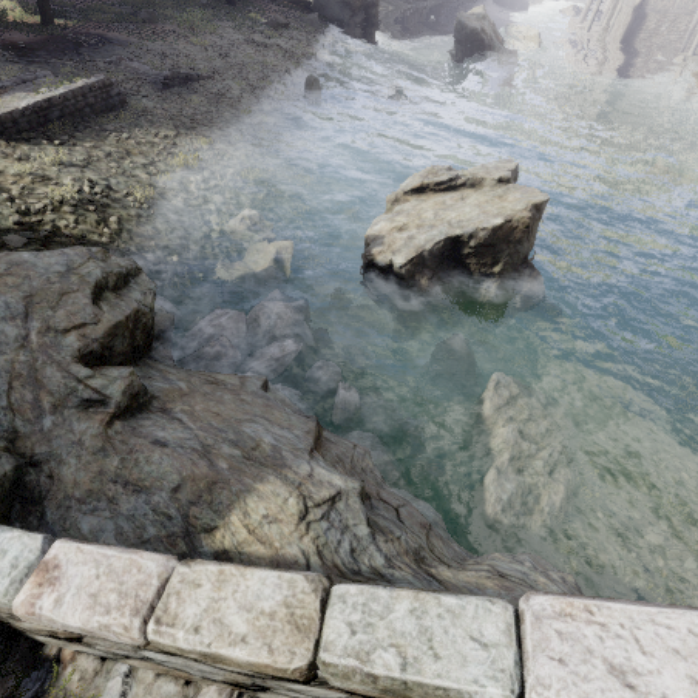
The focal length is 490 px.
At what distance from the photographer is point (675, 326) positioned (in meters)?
10.7

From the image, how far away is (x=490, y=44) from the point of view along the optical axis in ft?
104

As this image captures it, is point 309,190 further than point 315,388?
Yes

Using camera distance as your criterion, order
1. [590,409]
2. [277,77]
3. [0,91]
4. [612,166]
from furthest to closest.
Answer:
1. [612,166]
2. [277,77]
3. [0,91]
4. [590,409]

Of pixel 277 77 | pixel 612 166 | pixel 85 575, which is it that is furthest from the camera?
pixel 612 166

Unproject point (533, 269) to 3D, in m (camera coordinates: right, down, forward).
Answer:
(3.25, -1.43, 9.09)

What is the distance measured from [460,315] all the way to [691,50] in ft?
168

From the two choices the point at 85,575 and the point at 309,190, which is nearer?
the point at 85,575

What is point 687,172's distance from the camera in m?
17.2

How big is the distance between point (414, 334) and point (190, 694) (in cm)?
768

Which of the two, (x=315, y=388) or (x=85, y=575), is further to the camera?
(x=315, y=388)

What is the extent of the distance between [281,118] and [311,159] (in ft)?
8.55

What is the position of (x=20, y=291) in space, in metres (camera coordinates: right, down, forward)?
(-3.51, -0.62, 5.02)

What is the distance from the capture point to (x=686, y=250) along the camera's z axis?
14.5 meters

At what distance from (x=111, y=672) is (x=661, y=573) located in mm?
6423

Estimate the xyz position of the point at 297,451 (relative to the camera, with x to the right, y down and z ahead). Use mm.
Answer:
(-479, 917, 4409)

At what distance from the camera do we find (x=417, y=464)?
6.84 m

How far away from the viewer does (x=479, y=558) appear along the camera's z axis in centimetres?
467

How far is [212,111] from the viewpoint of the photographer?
13.5 meters

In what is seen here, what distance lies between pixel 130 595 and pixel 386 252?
22.6 feet

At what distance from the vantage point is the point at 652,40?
46.5m

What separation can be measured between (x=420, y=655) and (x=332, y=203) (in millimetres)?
11664

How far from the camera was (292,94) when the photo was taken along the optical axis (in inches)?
679
